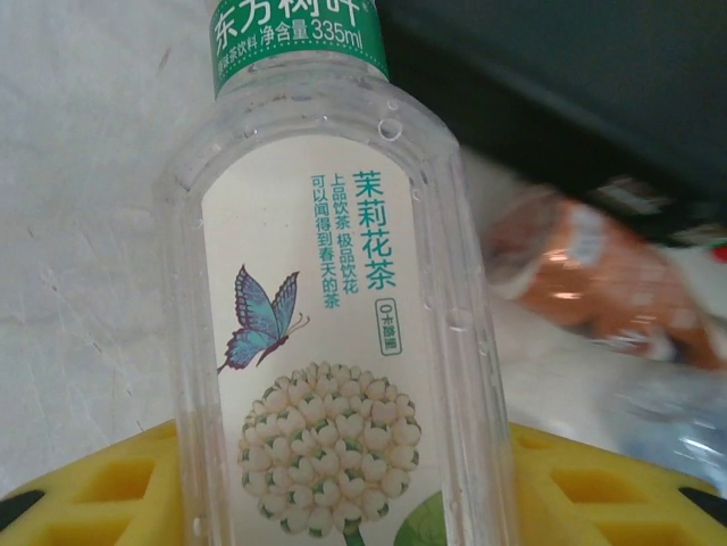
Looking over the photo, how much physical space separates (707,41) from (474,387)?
27.0 cm

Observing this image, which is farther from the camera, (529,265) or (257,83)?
(529,265)

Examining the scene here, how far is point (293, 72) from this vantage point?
0.256 ft

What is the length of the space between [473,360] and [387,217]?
0.02 metres

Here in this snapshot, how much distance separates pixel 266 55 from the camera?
82mm

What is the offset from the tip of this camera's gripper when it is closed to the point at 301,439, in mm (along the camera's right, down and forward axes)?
(-8, -14, -35)

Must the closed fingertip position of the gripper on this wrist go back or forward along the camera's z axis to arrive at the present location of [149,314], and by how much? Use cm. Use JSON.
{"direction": "forward", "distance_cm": 10.7}

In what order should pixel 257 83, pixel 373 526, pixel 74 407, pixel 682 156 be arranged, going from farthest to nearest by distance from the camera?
1. pixel 682 156
2. pixel 74 407
3. pixel 257 83
4. pixel 373 526

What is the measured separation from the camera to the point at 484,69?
195mm

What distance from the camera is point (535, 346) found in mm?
241

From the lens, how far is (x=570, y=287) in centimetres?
19.1

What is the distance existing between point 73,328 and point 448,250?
188 millimetres

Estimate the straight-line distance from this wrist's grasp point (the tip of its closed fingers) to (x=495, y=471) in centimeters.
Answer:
3.6

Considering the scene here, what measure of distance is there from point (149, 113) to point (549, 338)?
23.9 cm

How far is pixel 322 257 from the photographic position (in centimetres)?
6.2

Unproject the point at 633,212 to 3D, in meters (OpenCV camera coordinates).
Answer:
(0.148, -0.033, 0.237)

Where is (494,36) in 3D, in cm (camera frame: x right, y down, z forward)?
(6.1, -10.6, 19.7)

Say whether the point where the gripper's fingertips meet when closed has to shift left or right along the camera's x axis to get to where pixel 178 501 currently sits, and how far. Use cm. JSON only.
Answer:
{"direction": "left", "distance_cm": 2.5}

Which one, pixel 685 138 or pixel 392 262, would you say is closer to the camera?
pixel 392 262

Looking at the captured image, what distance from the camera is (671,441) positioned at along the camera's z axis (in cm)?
20.3

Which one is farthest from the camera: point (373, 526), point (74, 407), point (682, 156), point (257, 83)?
point (682, 156)

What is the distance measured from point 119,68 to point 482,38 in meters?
0.18

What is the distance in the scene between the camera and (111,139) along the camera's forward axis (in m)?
0.21

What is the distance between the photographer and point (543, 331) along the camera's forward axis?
0.801ft

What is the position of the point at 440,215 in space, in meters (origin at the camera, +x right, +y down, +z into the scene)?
(0.013, -0.009, 0.067)

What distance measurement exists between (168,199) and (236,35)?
3.8 cm

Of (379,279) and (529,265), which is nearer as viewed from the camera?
(379,279)
